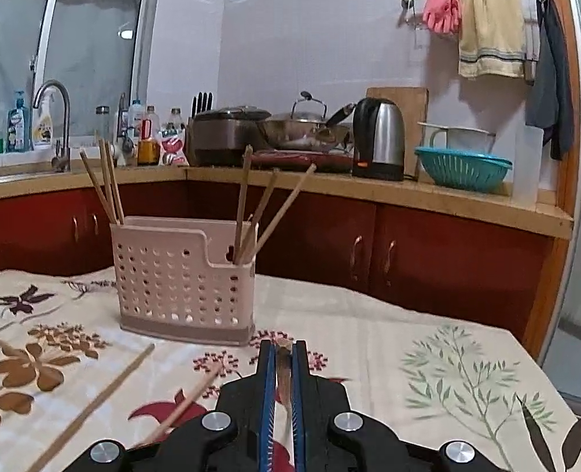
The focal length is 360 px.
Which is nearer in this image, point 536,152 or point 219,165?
point 536,152

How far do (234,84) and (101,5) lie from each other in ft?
2.98

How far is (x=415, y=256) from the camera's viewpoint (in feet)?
2.41

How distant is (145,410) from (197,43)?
6.378ft

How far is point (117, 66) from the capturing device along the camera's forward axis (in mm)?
1586

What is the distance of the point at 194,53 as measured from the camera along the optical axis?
1748 mm

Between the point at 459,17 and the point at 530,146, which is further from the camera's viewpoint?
the point at 459,17

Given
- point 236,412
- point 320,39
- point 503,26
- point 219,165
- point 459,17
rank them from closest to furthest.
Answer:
point 236,412 < point 503,26 < point 459,17 < point 219,165 < point 320,39

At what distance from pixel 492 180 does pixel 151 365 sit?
0.96 meters

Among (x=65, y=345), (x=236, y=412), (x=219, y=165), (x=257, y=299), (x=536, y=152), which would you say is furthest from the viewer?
(x=219, y=165)

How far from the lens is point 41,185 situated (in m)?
0.81

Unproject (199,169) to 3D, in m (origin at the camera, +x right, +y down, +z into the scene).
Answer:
(-0.302, -0.227, 1.159)

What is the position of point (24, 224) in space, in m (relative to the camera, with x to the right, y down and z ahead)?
(-0.738, -0.047, 0.790)

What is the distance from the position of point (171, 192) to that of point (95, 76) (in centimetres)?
95.5

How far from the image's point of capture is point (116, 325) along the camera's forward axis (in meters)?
0.46

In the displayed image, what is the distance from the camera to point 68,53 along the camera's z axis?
4.470 ft

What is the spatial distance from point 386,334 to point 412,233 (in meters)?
0.31

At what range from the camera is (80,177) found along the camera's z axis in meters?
0.91

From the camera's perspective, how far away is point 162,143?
1422mm

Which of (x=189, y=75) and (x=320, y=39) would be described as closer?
(x=320, y=39)

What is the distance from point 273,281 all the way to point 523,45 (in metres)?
1.10

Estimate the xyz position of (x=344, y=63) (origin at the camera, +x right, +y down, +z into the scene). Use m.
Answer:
(0.230, -0.745, 1.398)

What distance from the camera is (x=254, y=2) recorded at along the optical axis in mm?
1657
